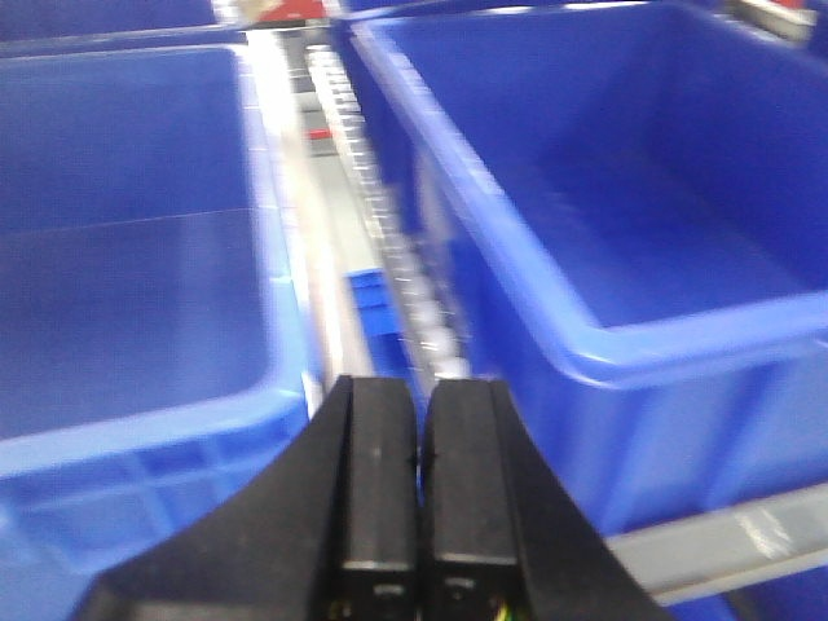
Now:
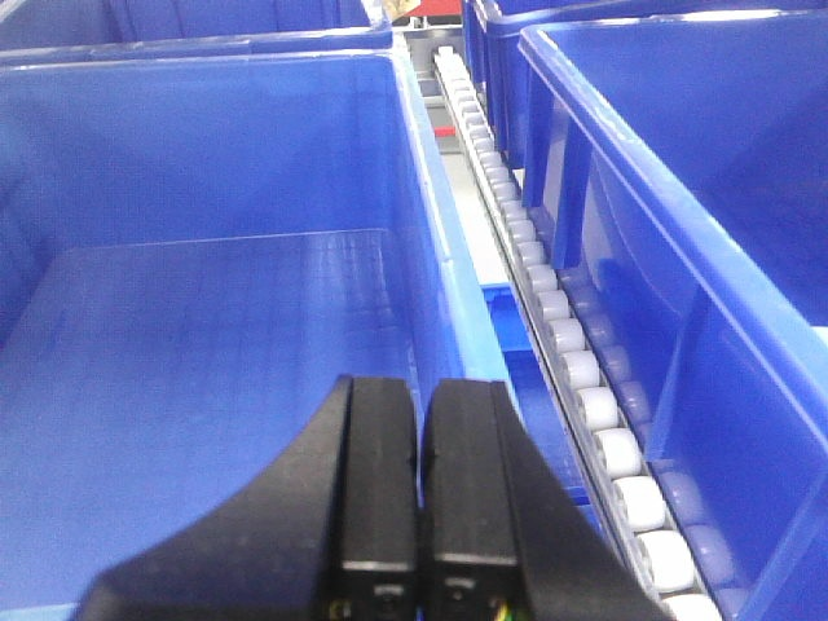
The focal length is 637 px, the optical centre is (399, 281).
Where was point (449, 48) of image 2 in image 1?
[324, 46]
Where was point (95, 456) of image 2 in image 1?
out of view
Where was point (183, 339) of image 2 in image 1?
[60, 314]
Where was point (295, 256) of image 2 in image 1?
[169, 236]
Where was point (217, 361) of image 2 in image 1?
[93, 330]
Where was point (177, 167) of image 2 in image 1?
[47, 158]
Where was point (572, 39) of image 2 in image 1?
[405, 34]
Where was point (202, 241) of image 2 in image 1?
[78, 227]
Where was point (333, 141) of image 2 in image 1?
[194, 128]
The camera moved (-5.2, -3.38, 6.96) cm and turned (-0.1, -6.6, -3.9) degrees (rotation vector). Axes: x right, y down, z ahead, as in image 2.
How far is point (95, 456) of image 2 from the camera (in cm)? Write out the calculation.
Same point in image 1: out of view, so can't triangulate
Depth ~ 39.1 cm
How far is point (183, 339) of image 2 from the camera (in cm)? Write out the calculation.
Same point in image 1: (60, 314)
Lens distortion: small
Without the rotation = (60, 314) rotated by (0.1, 6.6, 3.9) degrees = (148, 292)
Disparity in y = 292 - 339 = -47 px
Pixels from centre = 292 - 281 = 11 px
Depth = (focal length * move down - pixels from centre * move ahead) / disparity = (637 * (-3.38) - 11 * 6.96) / (-47) = (-2153.06 - 76.56) / (-47) = -2229.62 / (-47) = 47.4 cm
